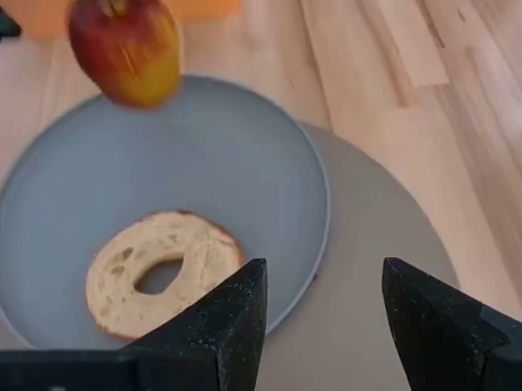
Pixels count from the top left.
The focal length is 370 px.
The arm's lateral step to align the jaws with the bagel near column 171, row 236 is 0.10 meters to the left.
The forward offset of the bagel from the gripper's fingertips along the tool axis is 0.15 meters.
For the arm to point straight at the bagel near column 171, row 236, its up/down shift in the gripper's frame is 0.06 meters down.
